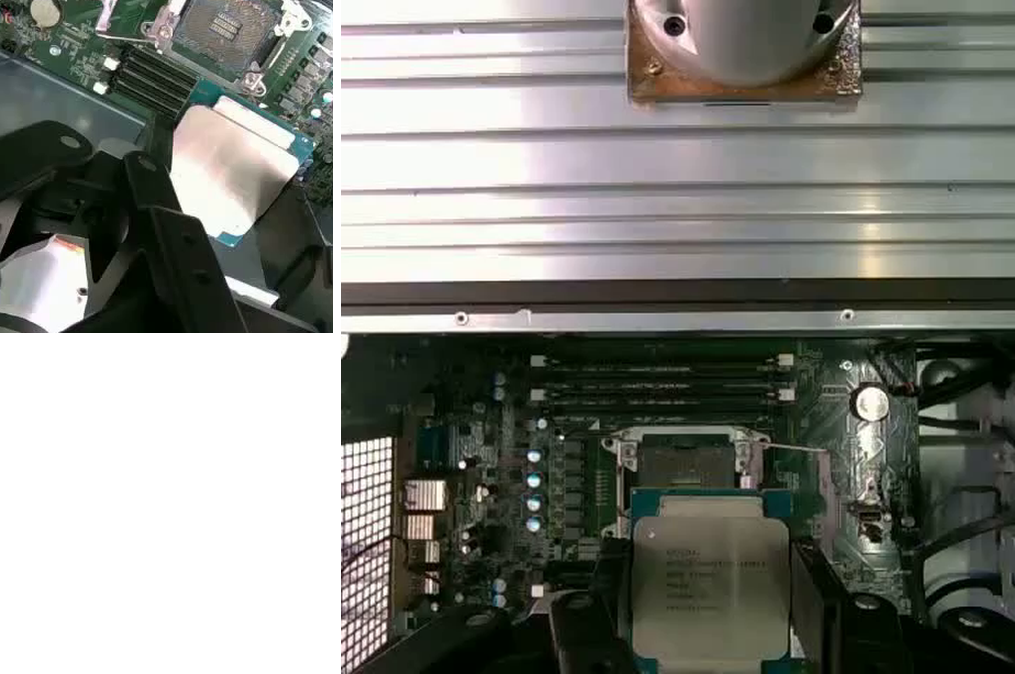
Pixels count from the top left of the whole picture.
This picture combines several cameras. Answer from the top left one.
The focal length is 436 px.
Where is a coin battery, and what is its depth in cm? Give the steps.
Position in the image: (42, 11)
Endpoints: (30, 12), (60, 12)
Apparent size = 60 - 30 = 30 px
Physical size ≈ 2.1 cm
Depth = focal length · physical size / apparent size = 436 · 2.1 / 30 = 30.5 cm
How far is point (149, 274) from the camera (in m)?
0.08
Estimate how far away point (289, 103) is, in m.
0.33
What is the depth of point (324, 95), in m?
0.32
